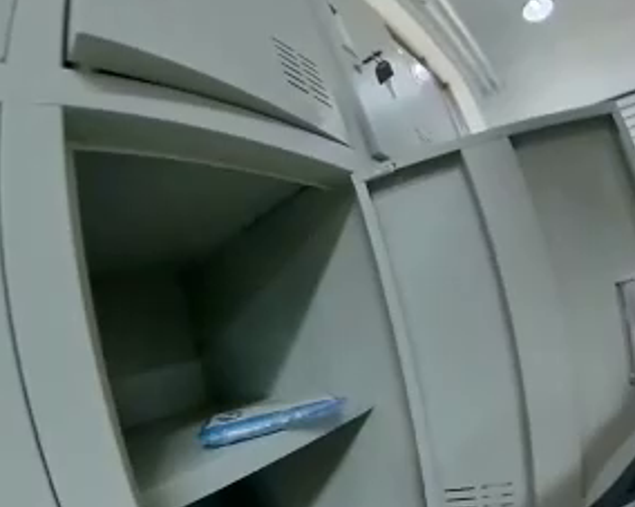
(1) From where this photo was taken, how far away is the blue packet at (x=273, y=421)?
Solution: 23.4 cm
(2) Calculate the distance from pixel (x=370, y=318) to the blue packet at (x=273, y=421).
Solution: 15.0 cm
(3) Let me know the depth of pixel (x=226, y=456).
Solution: 19.3 cm
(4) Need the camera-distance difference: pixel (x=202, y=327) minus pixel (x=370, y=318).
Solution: 21.2 cm
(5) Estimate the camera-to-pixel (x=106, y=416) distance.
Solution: 11.1 cm
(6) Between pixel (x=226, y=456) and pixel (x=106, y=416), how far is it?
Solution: 11.2 cm
